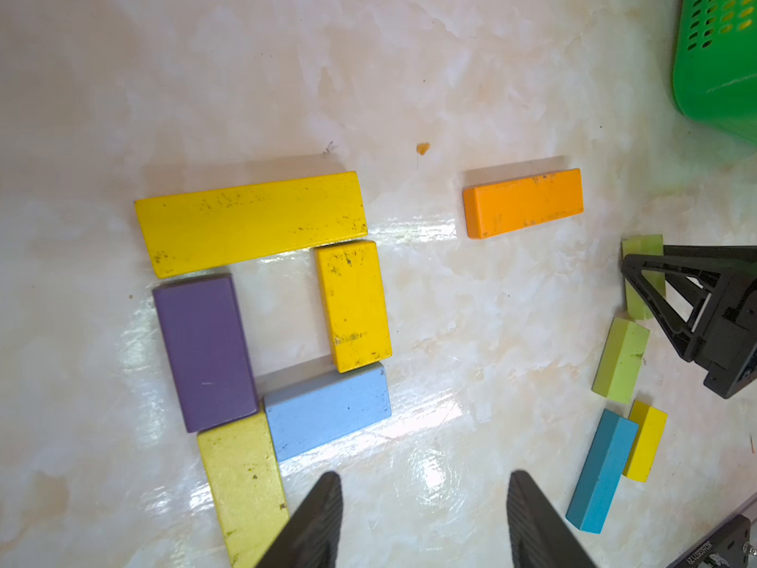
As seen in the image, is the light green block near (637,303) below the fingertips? No.
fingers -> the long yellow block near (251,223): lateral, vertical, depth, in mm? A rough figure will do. 77mm to the left, 39mm up, 89mm forward.
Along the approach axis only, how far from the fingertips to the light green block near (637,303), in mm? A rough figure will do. 188mm.
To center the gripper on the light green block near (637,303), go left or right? Right.
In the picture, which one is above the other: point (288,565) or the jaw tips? The jaw tips.
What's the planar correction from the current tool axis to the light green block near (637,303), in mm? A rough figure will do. 166mm to the right, 55mm down.
